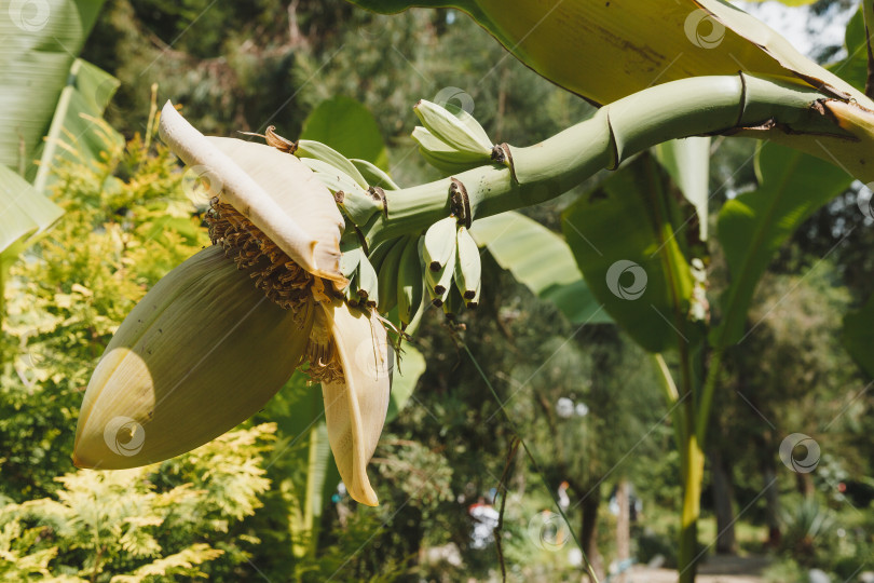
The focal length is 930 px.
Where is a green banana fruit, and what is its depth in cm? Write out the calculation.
Location: (410, 282)
Endpoints: (405, 328), (411, 236)
Apparent size = sqrt((411 - 405)**2 + (328 - 236)**2) = 92 px
Real size ~ 7.5 cm
Depth = focal length * real size / apparent size = 930 * 7.5 / 92 = 75.8 cm
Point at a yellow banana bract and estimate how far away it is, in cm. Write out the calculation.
Location: (188, 366)
Endpoints: (73, 461), (311, 301)
Apparent size = sqrt((311 - 73)**2 + (461 - 301)**2) = 287 px
Real size ~ 22.2 cm
Depth = focal length * real size / apparent size = 930 * 22.2 / 287 = 71.9 cm
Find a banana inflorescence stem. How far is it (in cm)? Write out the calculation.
Location: (612, 147)
Endpoints: (362, 229), (832, 99)
Apparent size = sqrt((832 - 362)**2 + (229 - 99)**2) = 488 px
Real size ~ 40.2 cm
Depth = focal length * real size / apparent size = 930 * 40.2 / 488 = 76.6 cm
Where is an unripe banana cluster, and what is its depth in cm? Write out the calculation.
Location: (405, 256)
Endpoints: (415, 107), (418, 325)
Apparent size = sqrt((418 - 415)**2 + (325 - 107)**2) = 218 px
Real size ~ 17.6 cm
Depth = focal length * real size / apparent size = 930 * 17.6 / 218 = 75.1 cm
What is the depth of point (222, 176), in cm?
66.9
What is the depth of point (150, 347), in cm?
71.6
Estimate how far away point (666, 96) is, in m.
0.78
